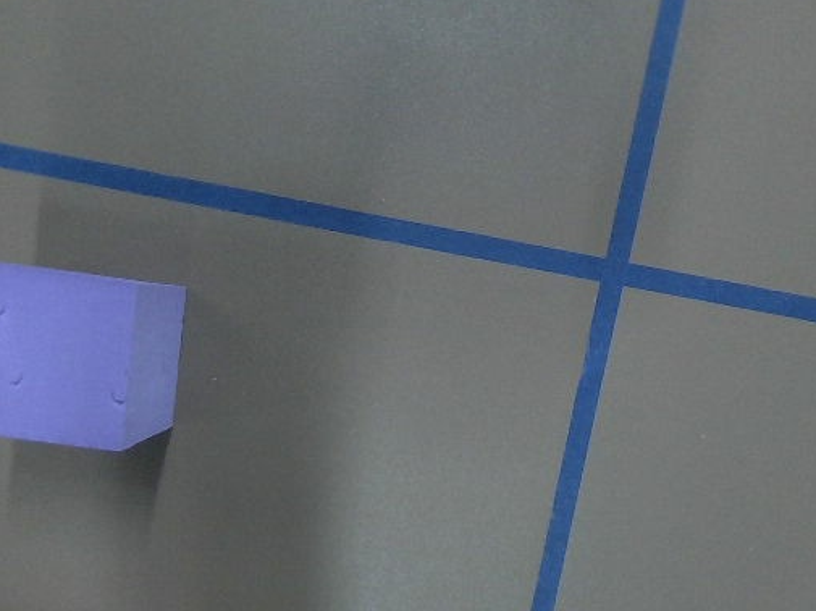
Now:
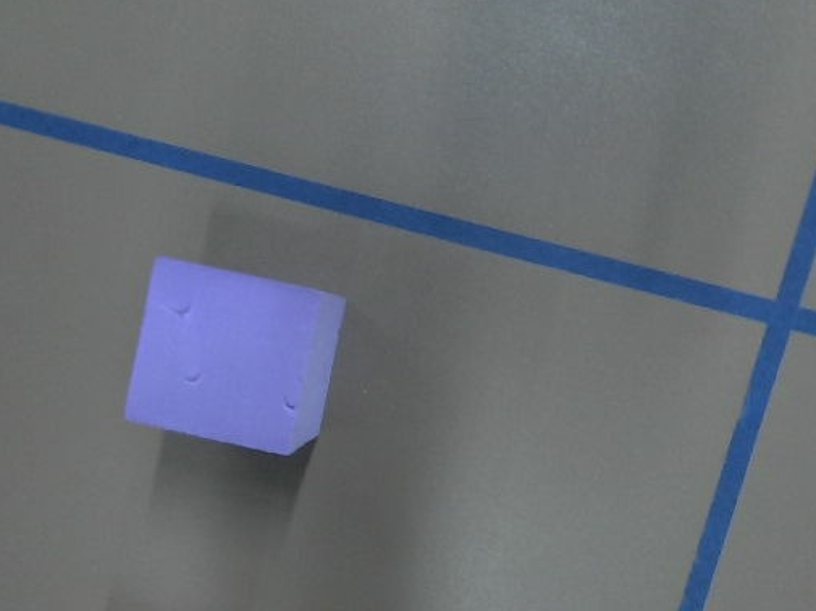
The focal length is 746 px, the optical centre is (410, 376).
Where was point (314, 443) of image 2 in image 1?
[166, 436]
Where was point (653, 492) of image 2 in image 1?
[506, 454]
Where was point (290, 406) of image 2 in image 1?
[118, 401]
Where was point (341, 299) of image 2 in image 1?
[180, 289]
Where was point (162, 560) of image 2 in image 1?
[26, 567]
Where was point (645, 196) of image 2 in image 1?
[473, 165]
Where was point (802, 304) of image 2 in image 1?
[631, 260]
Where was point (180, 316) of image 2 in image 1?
out of view
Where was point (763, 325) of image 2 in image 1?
[596, 283]
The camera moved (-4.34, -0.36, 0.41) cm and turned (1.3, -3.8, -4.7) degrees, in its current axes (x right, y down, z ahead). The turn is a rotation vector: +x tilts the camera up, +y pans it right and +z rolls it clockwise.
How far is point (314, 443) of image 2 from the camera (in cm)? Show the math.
Same point in image 1: (166, 436)
Lens distortion: small
With the camera's turn undone = (166, 436) rotated by (-1.3, 3.8, 4.7) degrees = (215, 434)
Parallax in x = 215 - 314 = -99 px
Pixels from centre = 215 - 410 = -195 px
Depth = (focal length · move right - pixels from centre · move ahead) / parallax = (746 · (-4.34) - (-195) · 0.41) / (-99) = (-3237.64 - (-79.95)) / (-99) = -3157.69 / (-99) = 31.9 cm
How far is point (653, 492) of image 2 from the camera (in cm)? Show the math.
Same point in image 1: (506, 454)
Lens distortion: small
With the camera's turn undone = (506, 454) rotated by (-1.3, 3.8, 4.7) degrees = (550, 482)
Parallax in x = 550 - 653 = -103 px
Pixels from centre = 550 - 410 = 140 px
Depth = (focal length · move right - pixels from centre · move ahead) / parallax = (746 · (-4.34) - 140 · 0.41) / (-103) = (-3237.64 - 57.4) / (-103) = -3295.04 / (-103) = 32.0 cm
